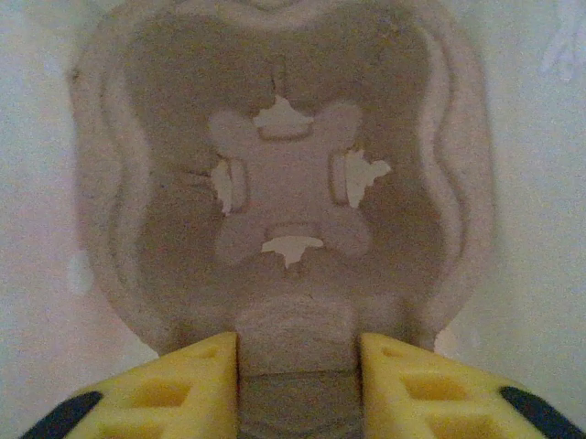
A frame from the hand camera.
Between the spot at (240, 346) and the spot at (241, 193), the one that comes first in depth is the spot at (240, 346).
Between the spot at (309, 217) and the spot at (315, 344), the one more in the foreground is the spot at (315, 344).
Between the spot at (315, 205) and the spot at (315, 344), the distance is 60 millimeters.
The spot at (315, 205) is farther from the camera than the spot at (355, 280) by 32 millimeters.
